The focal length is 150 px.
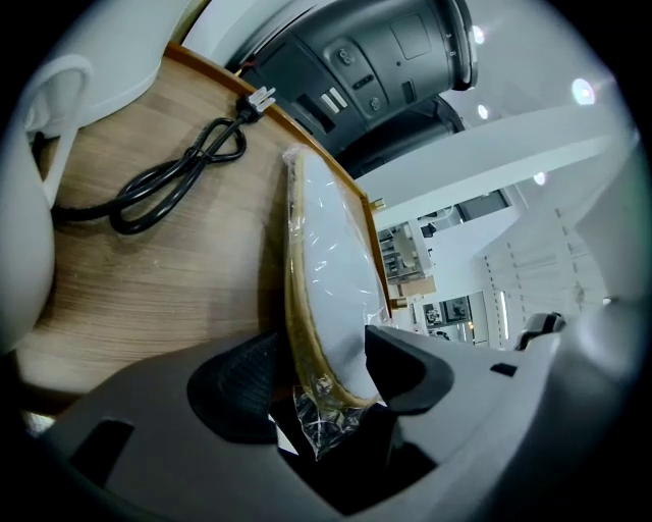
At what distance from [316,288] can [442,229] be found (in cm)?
460.4

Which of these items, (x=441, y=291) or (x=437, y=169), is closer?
(x=437, y=169)

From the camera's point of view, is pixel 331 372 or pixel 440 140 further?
pixel 440 140

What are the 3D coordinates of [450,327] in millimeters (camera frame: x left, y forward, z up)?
(-3570, 3384, -2018)

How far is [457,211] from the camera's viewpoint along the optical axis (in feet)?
11.83

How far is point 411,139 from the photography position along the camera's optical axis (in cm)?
70.9

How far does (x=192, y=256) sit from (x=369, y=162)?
1.06 metres

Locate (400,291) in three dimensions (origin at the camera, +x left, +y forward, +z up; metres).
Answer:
(-1.905, 3.540, -0.864)

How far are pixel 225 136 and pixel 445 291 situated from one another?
4848mm

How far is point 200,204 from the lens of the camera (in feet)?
0.28

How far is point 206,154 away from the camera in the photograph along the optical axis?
74 millimetres

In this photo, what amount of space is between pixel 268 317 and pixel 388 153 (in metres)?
1.06

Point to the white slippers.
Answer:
(335, 255)

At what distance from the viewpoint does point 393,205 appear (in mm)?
620

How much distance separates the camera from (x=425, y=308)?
3.82 meters

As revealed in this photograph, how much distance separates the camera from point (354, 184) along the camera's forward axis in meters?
0.31

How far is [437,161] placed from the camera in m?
0.52

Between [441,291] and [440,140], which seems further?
[441,291]
